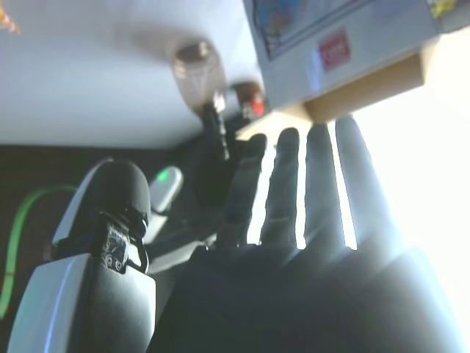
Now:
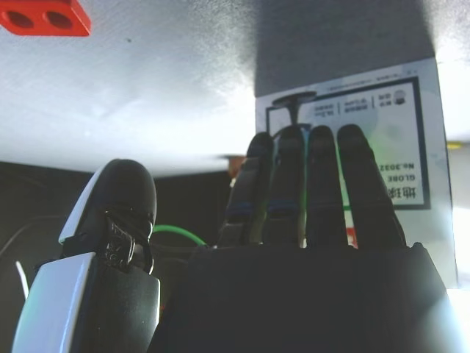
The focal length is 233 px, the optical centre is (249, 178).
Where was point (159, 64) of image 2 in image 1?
out of view
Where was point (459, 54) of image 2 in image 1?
out of view
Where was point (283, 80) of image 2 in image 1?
out of view
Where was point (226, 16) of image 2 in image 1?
out of view
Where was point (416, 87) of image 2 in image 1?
out of view
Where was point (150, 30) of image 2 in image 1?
out of view
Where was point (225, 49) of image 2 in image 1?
out of view
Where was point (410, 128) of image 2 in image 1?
out of view
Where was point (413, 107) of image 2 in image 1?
out of view
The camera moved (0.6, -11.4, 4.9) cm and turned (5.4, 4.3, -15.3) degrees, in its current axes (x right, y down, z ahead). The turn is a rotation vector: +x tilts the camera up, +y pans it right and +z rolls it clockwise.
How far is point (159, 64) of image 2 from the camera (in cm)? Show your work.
Same point in image 1: out of view, so can't triangulate
Depth by eye ≈ 16.3 cm
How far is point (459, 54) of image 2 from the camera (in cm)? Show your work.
Same point in image 1: out of view, so can't triangulate
Depth by eye ≈ 15.8 cm
